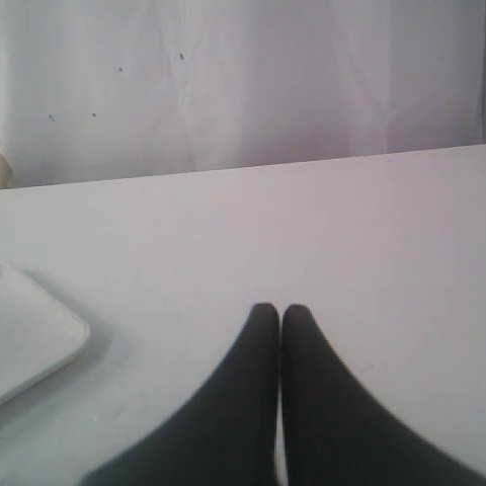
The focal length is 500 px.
The distance from the fingertips to the white tray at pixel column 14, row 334 is 41 cm.
